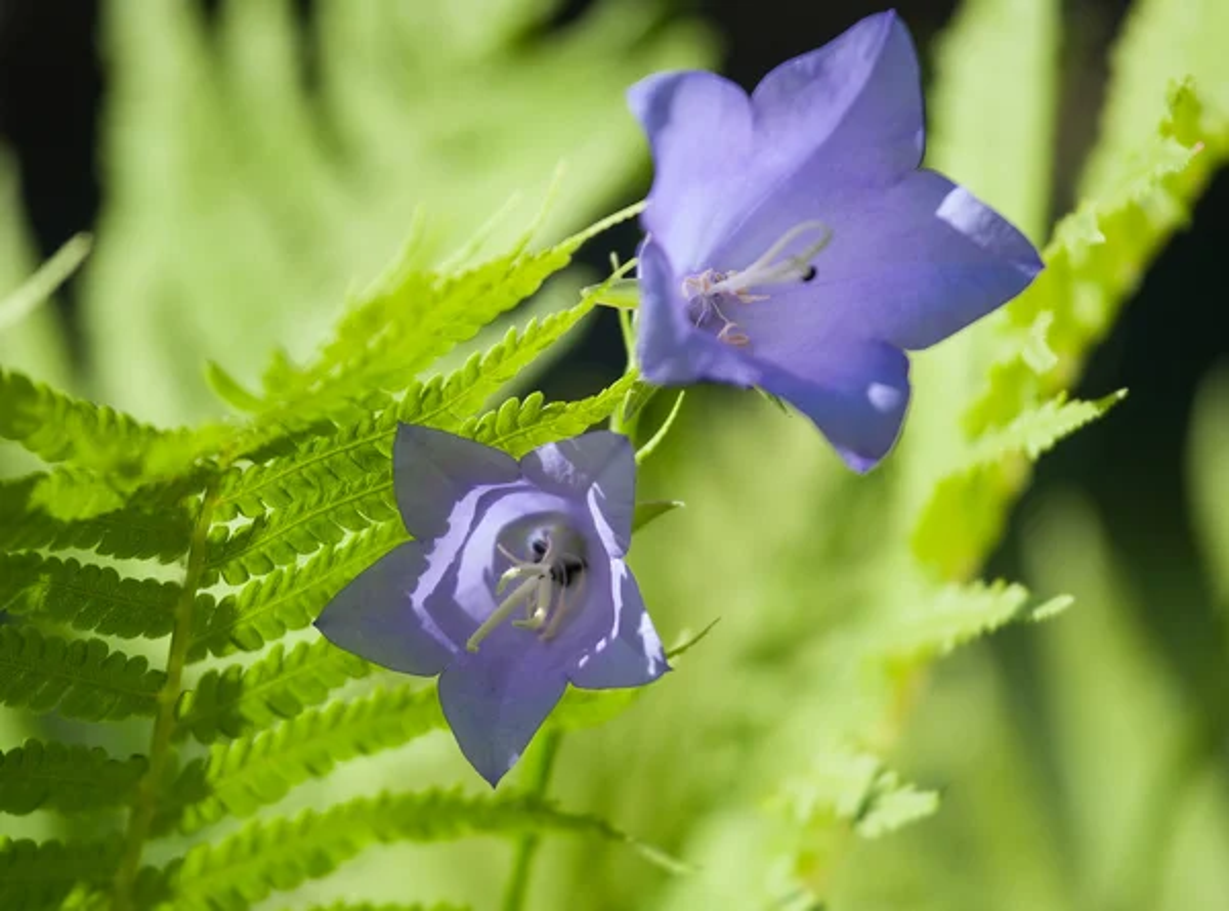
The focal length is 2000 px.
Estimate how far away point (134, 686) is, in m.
0.21
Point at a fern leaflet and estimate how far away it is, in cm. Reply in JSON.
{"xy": [298, 754], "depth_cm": 22.2}
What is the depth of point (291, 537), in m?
0.20
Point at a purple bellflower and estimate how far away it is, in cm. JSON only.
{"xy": [814, 238], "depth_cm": 22.3}
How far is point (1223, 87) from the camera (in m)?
0.26
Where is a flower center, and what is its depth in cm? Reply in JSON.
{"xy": [752, 279], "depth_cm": 21.5}
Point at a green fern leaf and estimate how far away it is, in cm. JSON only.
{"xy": [377, 486], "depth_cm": 20.5}
